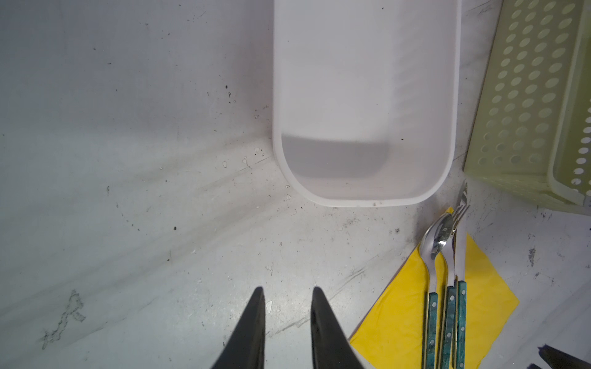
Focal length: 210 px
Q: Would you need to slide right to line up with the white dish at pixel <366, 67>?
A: yes
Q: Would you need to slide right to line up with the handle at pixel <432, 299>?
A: yes
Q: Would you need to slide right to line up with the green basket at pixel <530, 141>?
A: yes
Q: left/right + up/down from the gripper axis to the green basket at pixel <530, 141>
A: Move the gripper 25.1 cm to the right and 2.6 cm up.
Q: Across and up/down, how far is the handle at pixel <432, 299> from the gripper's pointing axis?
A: To line the gripper up with the handle at pixel <432, 299> in its own frame, it should move 17.8 cm to the right and 14.9 cm down.
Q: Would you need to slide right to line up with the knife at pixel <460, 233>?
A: yes
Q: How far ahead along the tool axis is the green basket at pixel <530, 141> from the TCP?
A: Roughly 14.4 cm ahead of the tips.
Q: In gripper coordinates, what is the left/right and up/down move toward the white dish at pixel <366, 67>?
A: To line the gripper up with the white dish at pixel <366, 67> in its own frame, it should move 8.8 cm to the right and 9.1 cm up.
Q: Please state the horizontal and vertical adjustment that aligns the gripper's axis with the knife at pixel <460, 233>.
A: Aligning the claw with the knife at pixel <460, 233> in the tool frame takes 23.2 cm to the right and 9.6 cm down.
